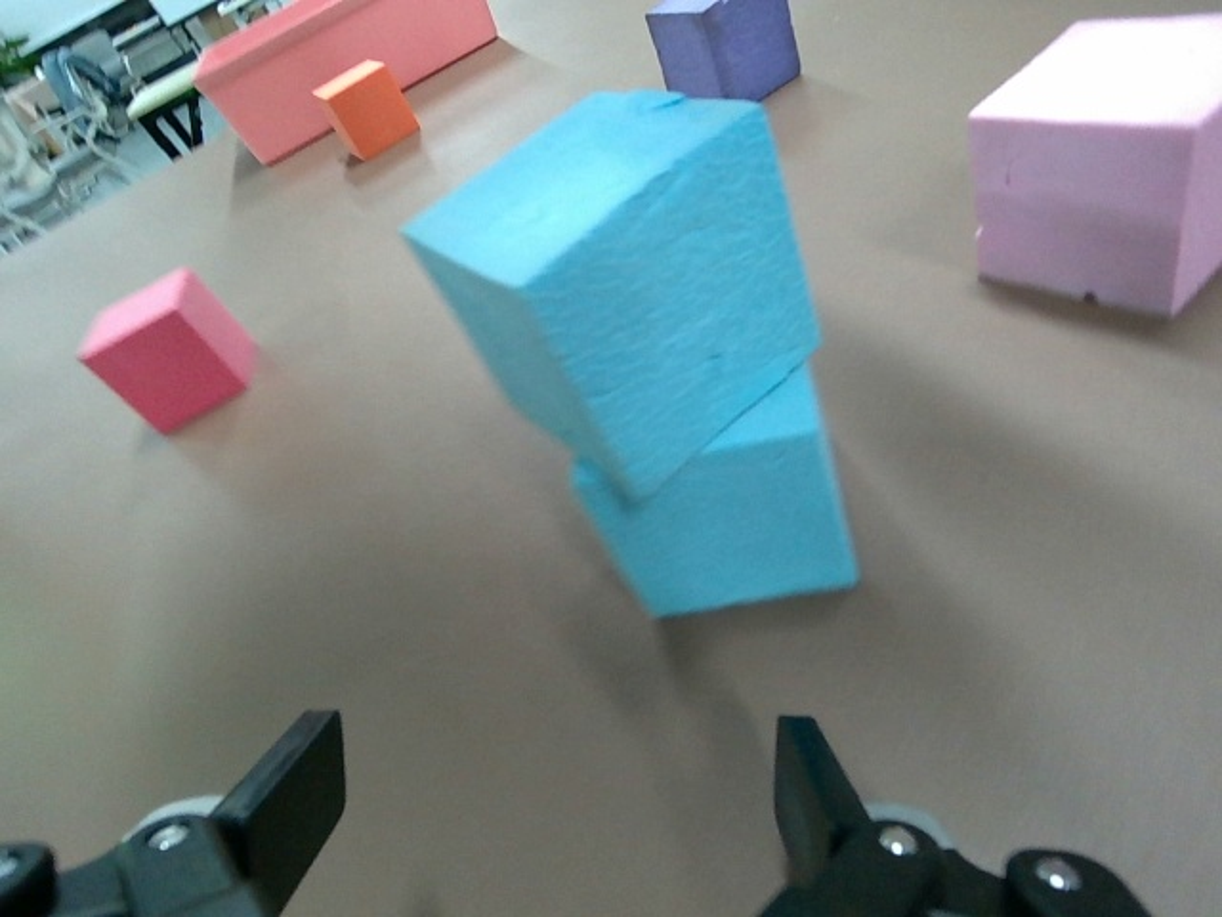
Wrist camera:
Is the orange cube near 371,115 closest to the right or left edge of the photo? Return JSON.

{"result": "left"}

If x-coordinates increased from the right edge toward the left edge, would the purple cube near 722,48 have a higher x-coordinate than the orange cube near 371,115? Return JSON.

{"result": "no"}

